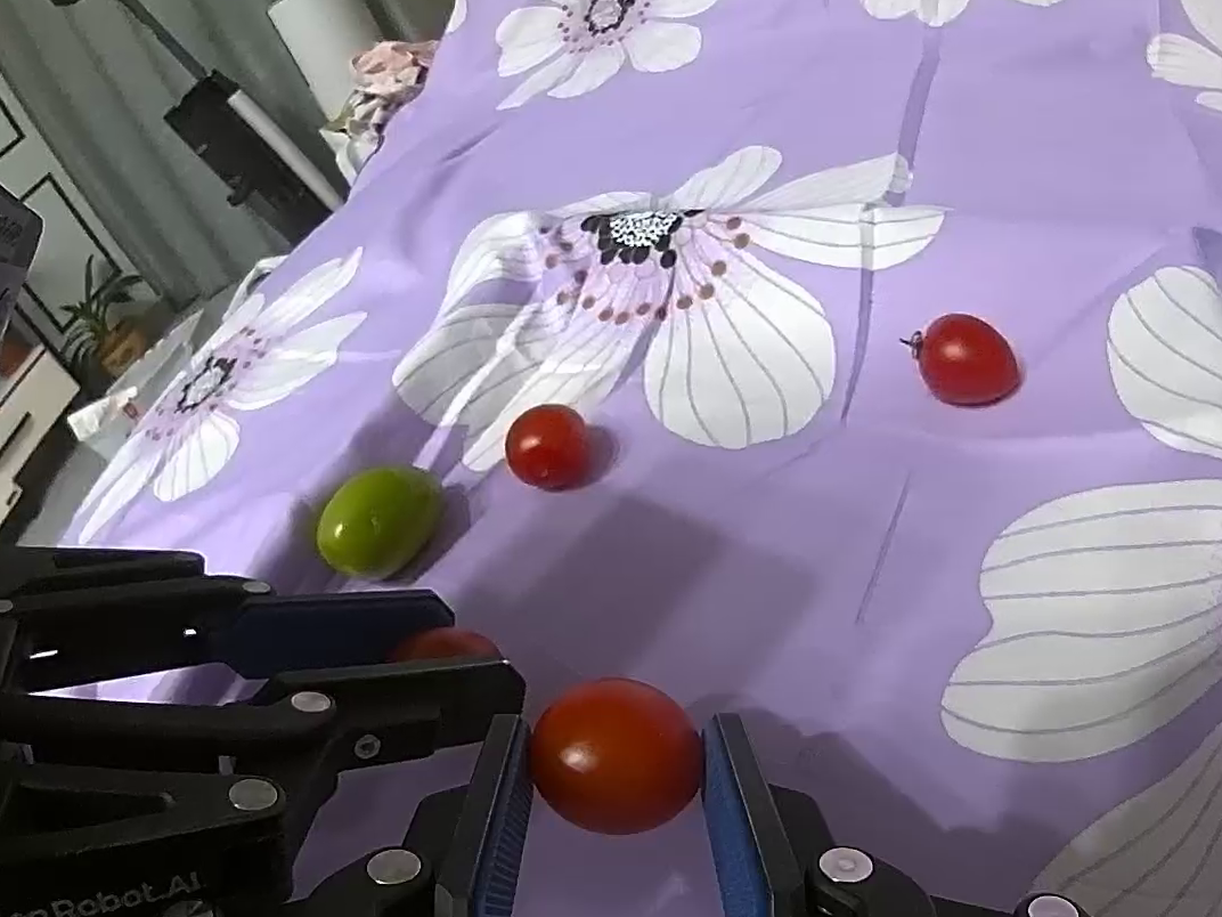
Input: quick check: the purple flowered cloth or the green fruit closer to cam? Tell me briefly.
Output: The green fruit, it seems.
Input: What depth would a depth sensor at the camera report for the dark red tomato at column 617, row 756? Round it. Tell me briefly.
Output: Maybe 4 inches.
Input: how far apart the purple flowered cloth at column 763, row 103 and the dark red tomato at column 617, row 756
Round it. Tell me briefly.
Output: Straight line: 17 inches.
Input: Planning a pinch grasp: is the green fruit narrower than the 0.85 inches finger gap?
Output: No
